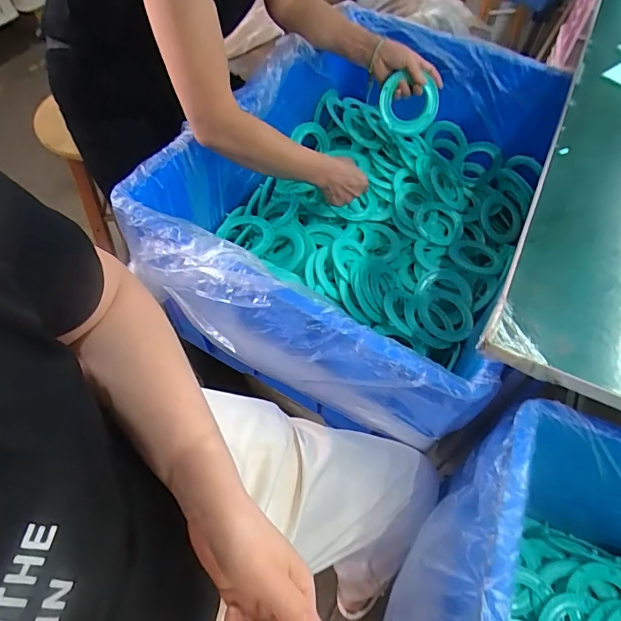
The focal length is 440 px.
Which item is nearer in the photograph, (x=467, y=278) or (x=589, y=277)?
(x=589, y=277)

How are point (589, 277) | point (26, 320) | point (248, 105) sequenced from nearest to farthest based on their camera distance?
1. point (26, 320)
2. point (589, 277)
3. point (248, 105)

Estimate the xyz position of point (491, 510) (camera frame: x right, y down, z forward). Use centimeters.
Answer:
(16.3, 18.1, 39.6)

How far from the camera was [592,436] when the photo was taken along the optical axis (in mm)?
444

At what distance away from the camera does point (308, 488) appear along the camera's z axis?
0.484 m

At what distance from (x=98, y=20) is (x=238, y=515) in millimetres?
700

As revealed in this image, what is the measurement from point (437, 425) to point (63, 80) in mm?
820

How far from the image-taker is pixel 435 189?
94.6 cm

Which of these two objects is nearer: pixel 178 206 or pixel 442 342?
pixel 178 206

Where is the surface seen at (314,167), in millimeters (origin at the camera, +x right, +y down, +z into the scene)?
(7, -241, 742)

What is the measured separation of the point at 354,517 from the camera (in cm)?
51.0

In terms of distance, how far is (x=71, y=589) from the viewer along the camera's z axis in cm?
21.0

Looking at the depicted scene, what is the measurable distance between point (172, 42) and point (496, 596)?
701 mm

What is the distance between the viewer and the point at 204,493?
302mm

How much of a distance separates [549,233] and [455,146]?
1.856 ft

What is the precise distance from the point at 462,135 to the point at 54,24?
79.4cm

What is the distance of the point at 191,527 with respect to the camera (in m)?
0.310

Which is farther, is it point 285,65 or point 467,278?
point 467,278

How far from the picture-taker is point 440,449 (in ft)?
2.700

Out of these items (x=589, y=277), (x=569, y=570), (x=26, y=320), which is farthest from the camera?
(x=569, y=570)

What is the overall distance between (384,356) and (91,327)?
287 millimetres

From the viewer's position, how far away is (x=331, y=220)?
0.889 metres

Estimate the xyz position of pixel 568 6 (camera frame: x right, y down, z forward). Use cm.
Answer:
(87.4, -102.8, 147.6)
